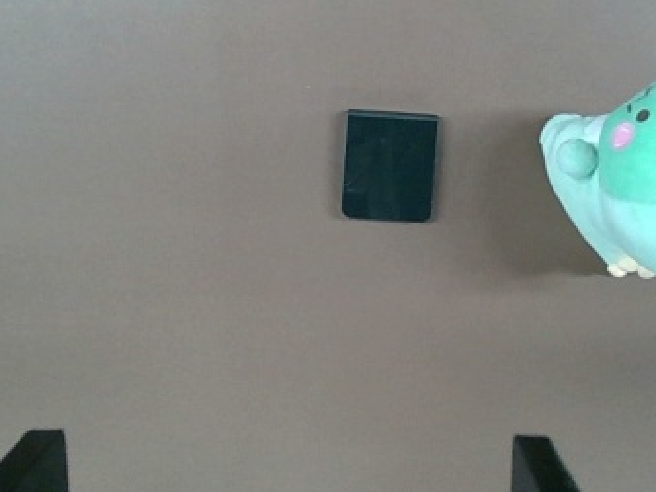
Q1. How far into the scene is the spot at pixel x=350, y=26, counting from the camera, in meters?
A1. 0.573

Q2. Give an estimate of the distance between the spot at pixel x=41, y=81 and the spot at pixel x=655, y=77. Use meters.
A2. 0.482

Q3. How far from the camera would you say the spot at pixel x=41, y=81 is, in meters?
A3. 0.596

